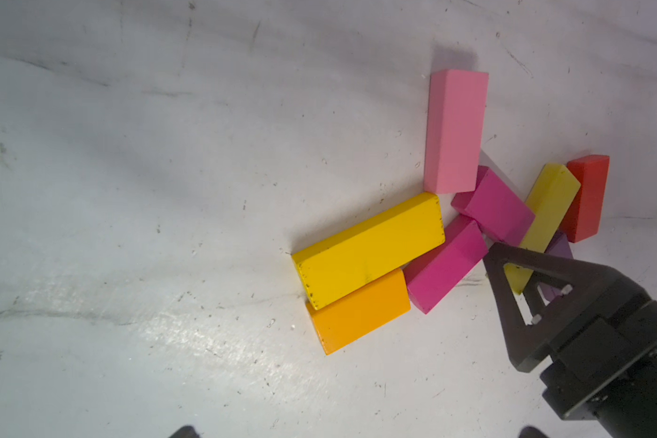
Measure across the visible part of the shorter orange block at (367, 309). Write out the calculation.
Real span ≈ 5.9 cm
Edge pixels: (315, 329), (407, 295)
Span in the image = √((407 - 315)² + (329 - 295)²) = 98 px
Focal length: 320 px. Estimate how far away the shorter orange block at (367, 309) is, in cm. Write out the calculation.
Distance from the camera = focal length × real span / span in the image = 320 × 5.9 / 98 = 19.3 cm
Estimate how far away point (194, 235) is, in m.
0.15
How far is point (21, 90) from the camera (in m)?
0.11
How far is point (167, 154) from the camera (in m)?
0.14
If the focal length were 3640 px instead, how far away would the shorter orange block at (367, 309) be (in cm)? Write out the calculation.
Distance from the camera = focal length × real span / span in the image = 3640 × 5.9 / 98 = 219.1 cm
